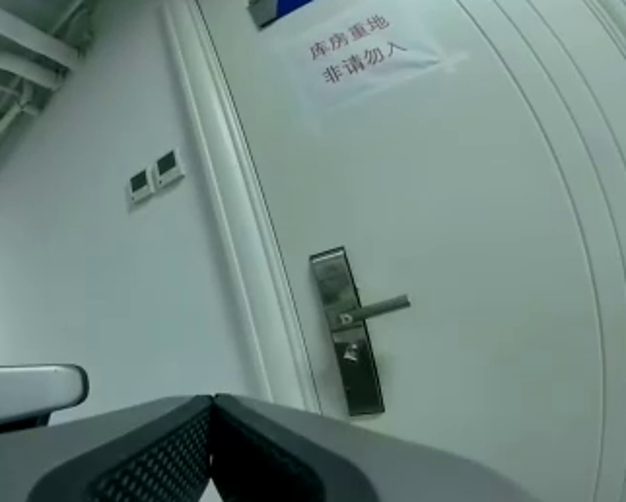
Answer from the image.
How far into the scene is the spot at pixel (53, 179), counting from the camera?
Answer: That's 83.5 cm.
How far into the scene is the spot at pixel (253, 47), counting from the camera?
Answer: That's 64.3 cm.
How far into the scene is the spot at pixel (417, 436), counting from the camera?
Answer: That's 54.1 cm.
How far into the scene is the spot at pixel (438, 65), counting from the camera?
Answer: That's 54.1 cm.
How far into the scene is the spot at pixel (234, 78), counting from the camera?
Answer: That's 65.5 cm.
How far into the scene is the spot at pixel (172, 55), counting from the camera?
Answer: That's 69.6 cm.
